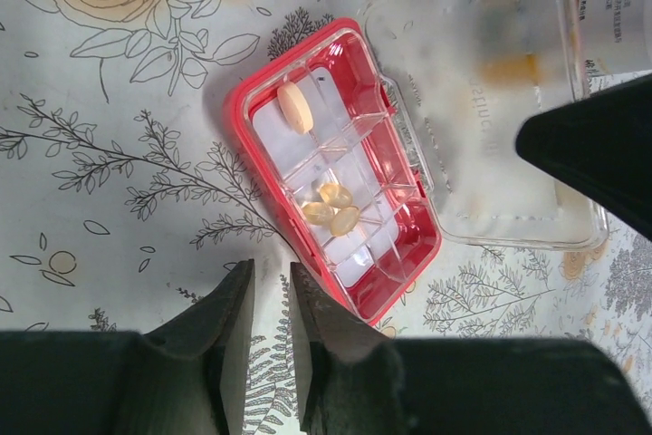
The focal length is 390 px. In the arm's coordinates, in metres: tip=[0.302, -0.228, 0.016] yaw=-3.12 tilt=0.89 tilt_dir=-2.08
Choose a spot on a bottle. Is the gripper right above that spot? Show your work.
Bottle: at (618, 22)
Spot straight below the gripper: (259, 266)
Gap right in the picture ≈ 0.117 m
Gap up in the picture ≈ 0.093 m
Picture right, in the arm's axes = (cos(yaw), sin(yaw)) = (cos(-3.12), sin(-3.12)) = (-1.000, -0.022)
Picture up, in the arm's axes = (-sin(yaw), cos(yaw)) = (0.022, -1.000)
Move = gap right · picture right + gap up · picture up = 0.117 · (-1.000, -0.022) + 0.093 · (0.022, -1.000) = (-0.115, -0.096) m
Goal = tip + move = (0.302, -0.228) + (-0.115, -0.096) = (0.187, -0.324) m
Length of the move = √((-0.115)² + (-0.096)²) = 0.150 m
Lined up (within 0.02 m)? 0.150 ≥ 0.02, so no
